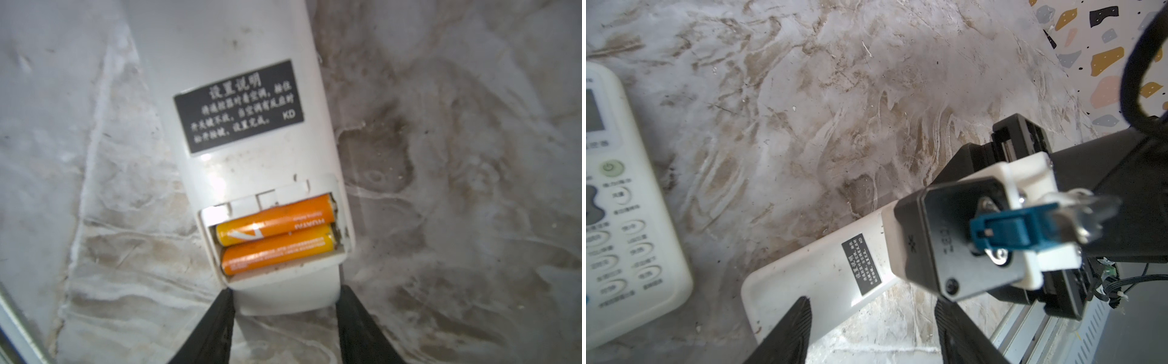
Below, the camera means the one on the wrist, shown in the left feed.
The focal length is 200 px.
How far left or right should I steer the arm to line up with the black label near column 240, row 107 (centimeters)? Laterally, the black label near column 240, row 107 lies away from the gripper tips by 1.3 centimeters left.
